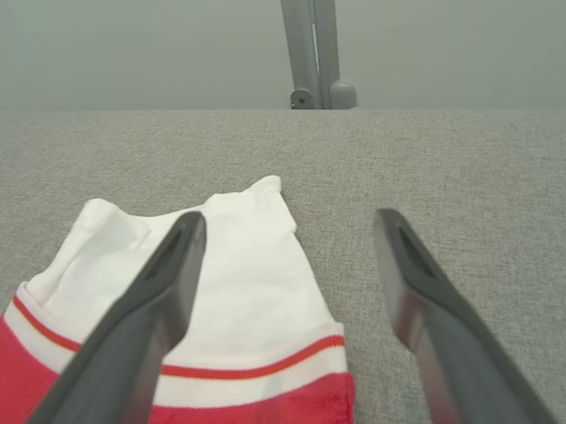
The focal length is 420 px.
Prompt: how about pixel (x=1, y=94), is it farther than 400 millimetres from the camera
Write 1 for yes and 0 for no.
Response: 1

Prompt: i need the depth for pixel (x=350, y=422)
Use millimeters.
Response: It's about 144 millimetres away.

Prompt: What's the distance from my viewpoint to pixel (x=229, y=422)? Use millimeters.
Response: 152 millimetres, roughly.

